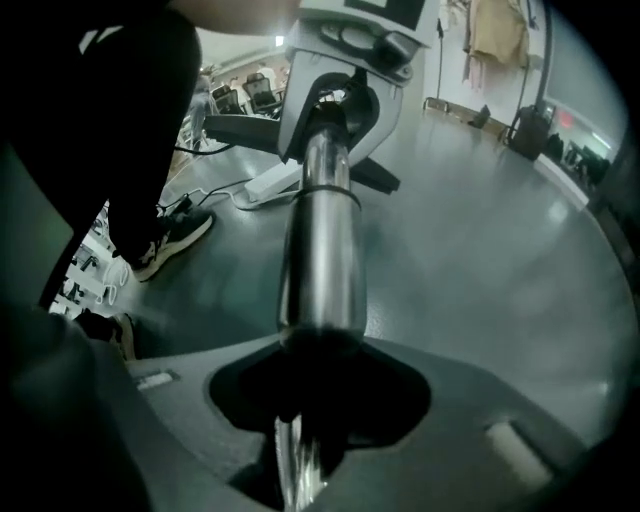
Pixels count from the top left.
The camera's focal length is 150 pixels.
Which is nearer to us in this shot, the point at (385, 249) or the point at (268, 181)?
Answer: The point at (385, 249)
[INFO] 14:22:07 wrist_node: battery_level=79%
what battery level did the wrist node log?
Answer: 79%
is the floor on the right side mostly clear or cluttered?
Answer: mostly clear
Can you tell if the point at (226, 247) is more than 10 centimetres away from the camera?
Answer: Yes
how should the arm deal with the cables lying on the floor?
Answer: Keep clear of them so they don't get snagged or pulled.
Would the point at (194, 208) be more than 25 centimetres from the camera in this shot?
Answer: Yes
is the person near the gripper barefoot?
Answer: No, they're wearing dark shoes with light soles.
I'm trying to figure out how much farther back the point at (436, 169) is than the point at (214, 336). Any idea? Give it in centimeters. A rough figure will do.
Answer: Approx. 14 centimetres
